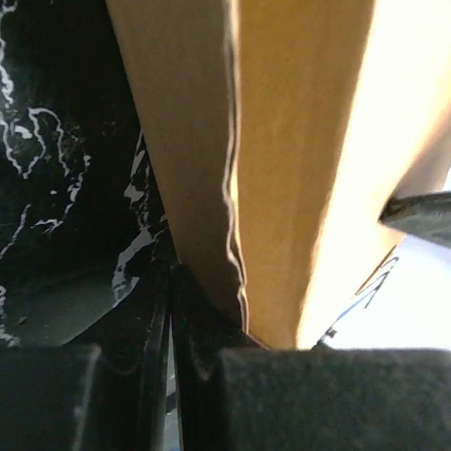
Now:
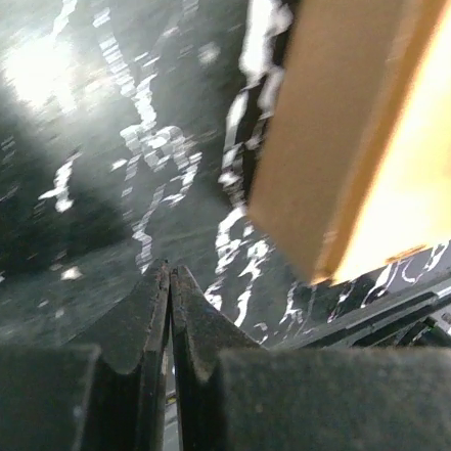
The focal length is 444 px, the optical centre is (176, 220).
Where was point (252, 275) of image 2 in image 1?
hidden
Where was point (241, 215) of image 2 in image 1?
[145, 243]
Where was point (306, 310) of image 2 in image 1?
hidden
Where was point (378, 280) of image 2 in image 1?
hidden
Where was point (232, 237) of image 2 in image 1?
[128, 275]
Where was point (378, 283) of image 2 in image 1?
hidden
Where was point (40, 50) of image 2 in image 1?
out of view
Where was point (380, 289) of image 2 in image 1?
hidden
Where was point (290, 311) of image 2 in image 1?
hidden
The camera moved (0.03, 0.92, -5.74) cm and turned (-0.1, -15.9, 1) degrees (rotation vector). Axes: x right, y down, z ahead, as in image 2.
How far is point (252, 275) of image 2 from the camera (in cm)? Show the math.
Same point in image 1: hidden, so can't triangulate
Depth by eye ≈ 22.2 cm
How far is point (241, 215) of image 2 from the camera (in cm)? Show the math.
Same point in image 1: (145, 243)
Lens distortion: small
Corrected for the turn = (145, 243) rotated by (0.1, 15.9, -1) degrees = (270, 242)
Parallax in x = 270 − 241 = 29 px
Pixels from centre = 270 − 176 = 94 px
Depth = (focal length × move right − pixels from centre × move ahead) / parallax = (444 × 0.03 − 94 × (-5.74)) / 29 = (13.32 − (-539.56)) / 29 = 552.88 / 29 = 19.1 cm
